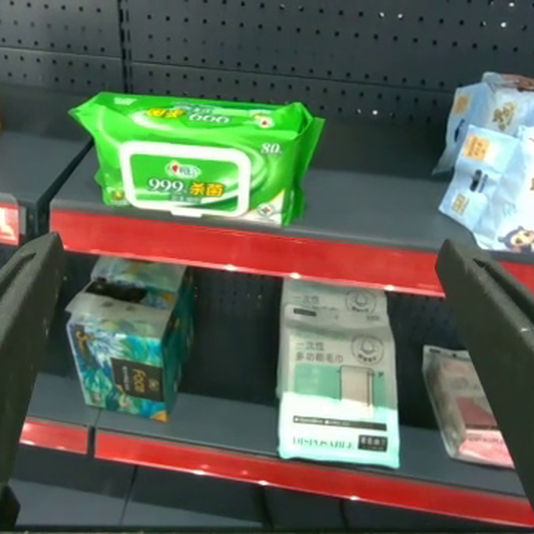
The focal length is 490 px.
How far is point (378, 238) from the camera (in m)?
0.46
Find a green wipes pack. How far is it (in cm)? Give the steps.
Location: (199, 156)
Endpoints: (97, 153), (308, 165)
Size in pixels = √((308 − 97)² + (165 − 153)²) = 211 px
Real size ≈ 18.8 cm
Depth = focal length × real size ÷ size in pixels = 490 × 18.8 ÷ 211 = 43.7 cm
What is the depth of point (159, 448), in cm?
69.7
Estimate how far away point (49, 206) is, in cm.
47.3
